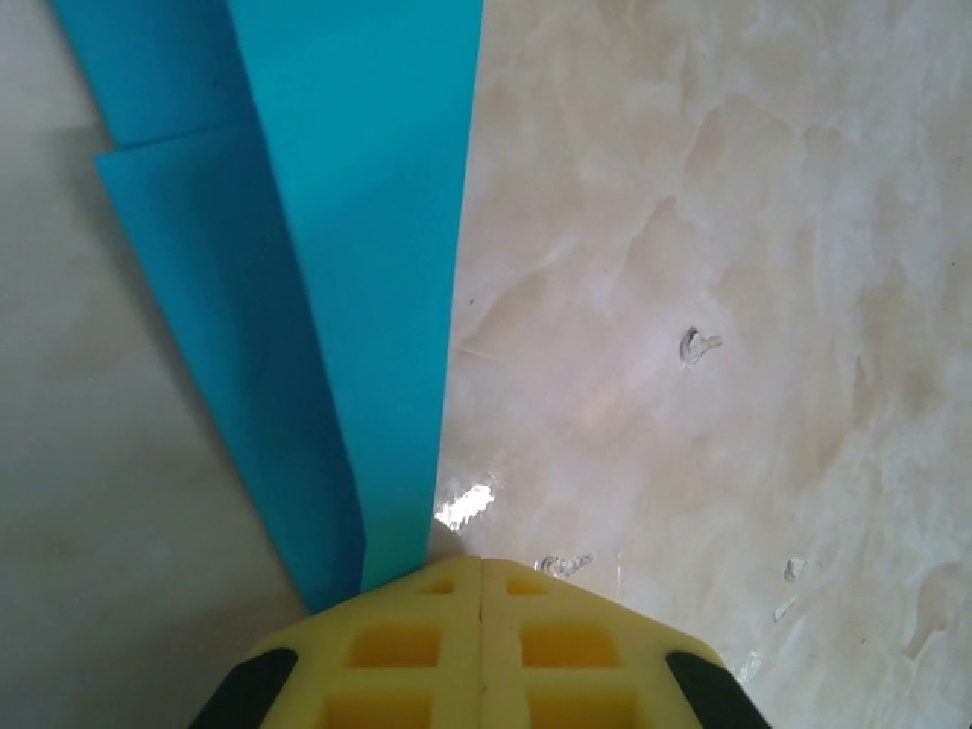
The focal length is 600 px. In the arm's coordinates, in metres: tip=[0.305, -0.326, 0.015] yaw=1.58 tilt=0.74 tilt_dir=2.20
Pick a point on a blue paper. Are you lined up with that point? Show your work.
Blue paper: at (198, 205)
Where the gripper would land if it went straight down: (475, 584)
Error right in the image ≈ -0.041 m
Error up in the image ≈ 0.054 m
Image right, in the arm's axes = (cos(yaw), sin(yaw)) = (cos(1.58), sin(1.58)) = (-0.009, 1.000)
Image up, in the arm's axes = (-sin(yaw), cos(yaw)) = (-1.000, -0.009)
Move = error right * image right + error up * image up = -0.041 * (-0.009, 1.000) + 0.054 * (-1.000, -0.009) = (-0.054, -0.041) m
New position = tip + move = (0.305, -0.326) + (-0.054, -0.041) = (0.251, -0.367) m
Distance to move = sqrt((-0.054)^2 + (-0.041)^2) = 0.068 m
Lined up (within 0.02 m)? 0.068 >= 0.02, so no
